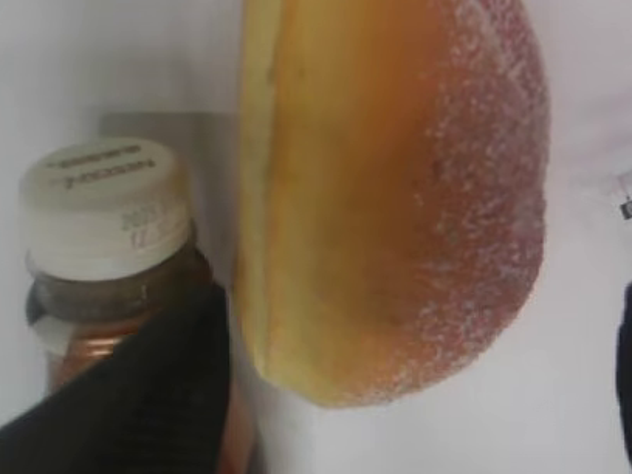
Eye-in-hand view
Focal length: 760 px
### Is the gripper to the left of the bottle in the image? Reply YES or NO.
NO.

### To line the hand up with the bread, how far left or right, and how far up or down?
5 millimetres left and 35 millimetres up should do it.

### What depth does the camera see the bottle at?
The bottle sits about 145 millimetres away.

